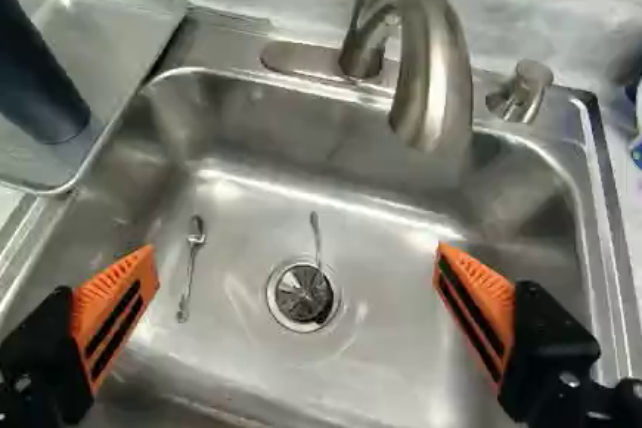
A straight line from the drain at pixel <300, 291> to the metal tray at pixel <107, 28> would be 480 millimeters long.
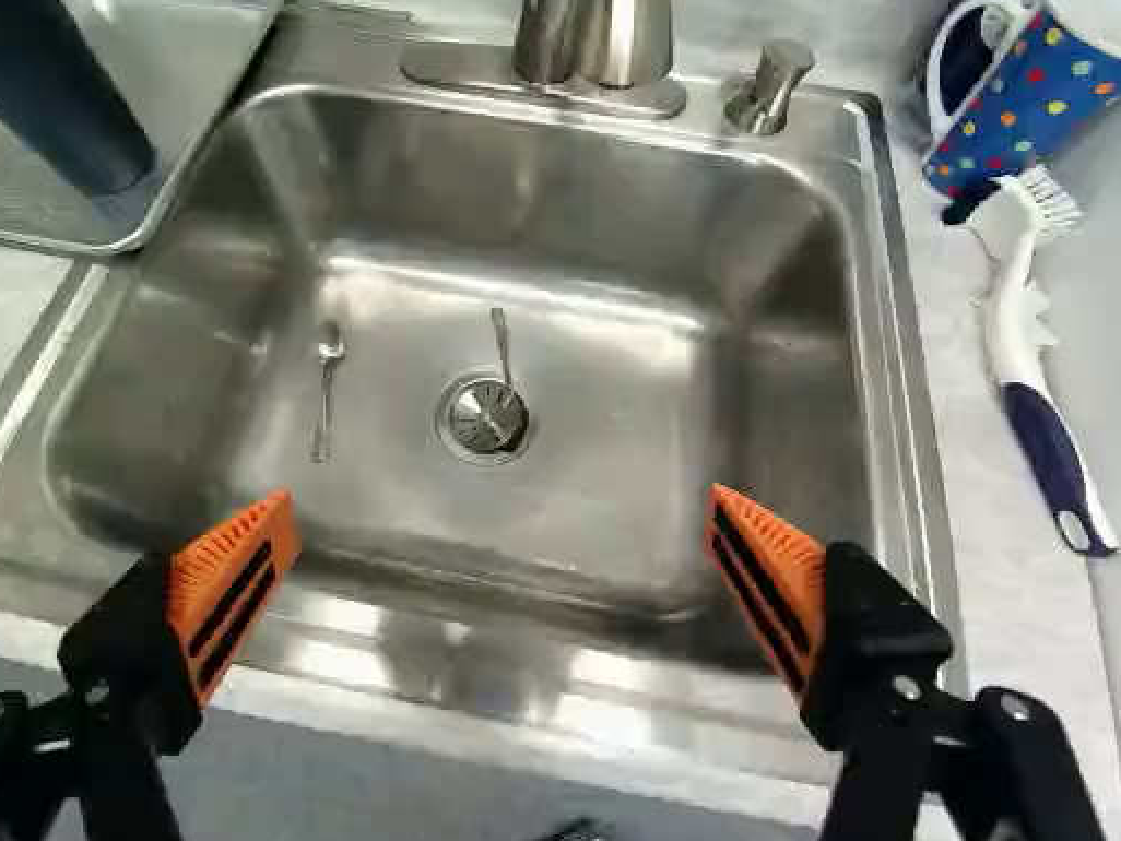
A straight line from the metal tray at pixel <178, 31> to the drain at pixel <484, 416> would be 484 millimeters long.
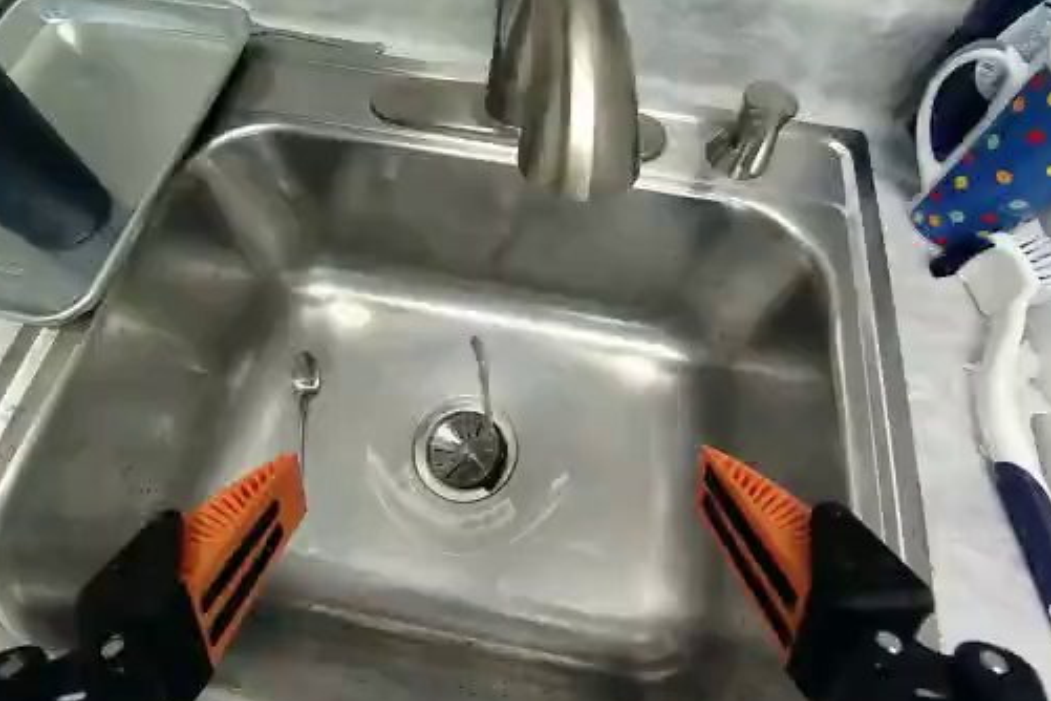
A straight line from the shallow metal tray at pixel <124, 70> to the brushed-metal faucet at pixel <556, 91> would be 479 millimeters long.
